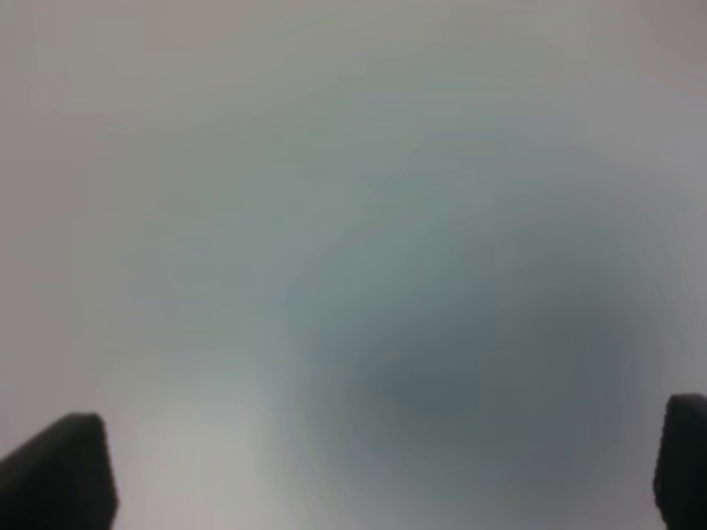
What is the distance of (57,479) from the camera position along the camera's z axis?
10.1 cm

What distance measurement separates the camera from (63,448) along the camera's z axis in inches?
4.06

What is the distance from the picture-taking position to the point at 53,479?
0.099 m

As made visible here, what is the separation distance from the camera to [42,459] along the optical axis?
3.90 inches
